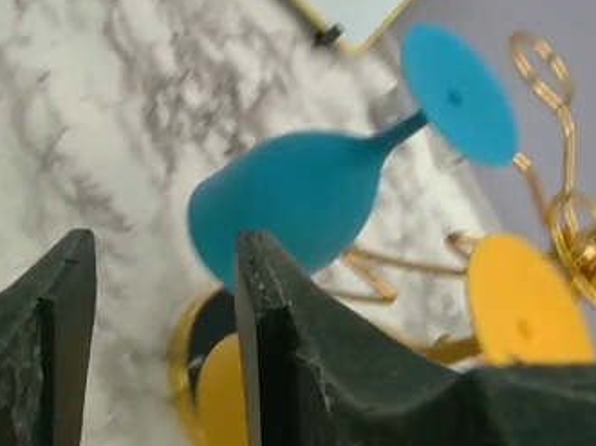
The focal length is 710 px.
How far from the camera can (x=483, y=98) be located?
13.46 inches

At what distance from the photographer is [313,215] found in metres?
0.368

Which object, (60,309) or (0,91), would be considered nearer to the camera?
(60,309)

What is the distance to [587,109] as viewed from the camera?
828 millimetres

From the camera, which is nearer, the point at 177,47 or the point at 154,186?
the point at 154,186

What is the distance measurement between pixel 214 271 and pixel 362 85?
498 mm

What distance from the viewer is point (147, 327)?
1.729 feet

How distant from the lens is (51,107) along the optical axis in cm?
54.4

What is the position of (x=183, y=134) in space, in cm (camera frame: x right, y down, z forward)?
(-10.3, -7.9, 62.6)

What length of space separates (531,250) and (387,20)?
1.901 feet

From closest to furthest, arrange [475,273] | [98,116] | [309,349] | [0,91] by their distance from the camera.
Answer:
[309,349] → [475,273] → [0,91] → [98,116]

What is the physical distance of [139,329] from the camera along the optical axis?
523 millimetres

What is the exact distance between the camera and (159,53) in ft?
2.125

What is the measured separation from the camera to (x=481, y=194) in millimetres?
923

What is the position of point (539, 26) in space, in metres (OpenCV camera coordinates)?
(0.271, -0.225, 0.831)

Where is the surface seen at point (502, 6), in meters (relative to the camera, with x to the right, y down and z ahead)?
(0.238, -0.255, 0.850)

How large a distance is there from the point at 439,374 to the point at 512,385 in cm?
4.4

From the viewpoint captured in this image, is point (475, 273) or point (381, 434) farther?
point (475, 273)

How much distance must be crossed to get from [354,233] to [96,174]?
253 millimetres

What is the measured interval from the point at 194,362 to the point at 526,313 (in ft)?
0.957

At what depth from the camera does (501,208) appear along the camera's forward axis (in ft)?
3.022

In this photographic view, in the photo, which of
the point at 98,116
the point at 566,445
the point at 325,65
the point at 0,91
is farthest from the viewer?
the point at 325,65

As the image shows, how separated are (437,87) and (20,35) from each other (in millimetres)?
380
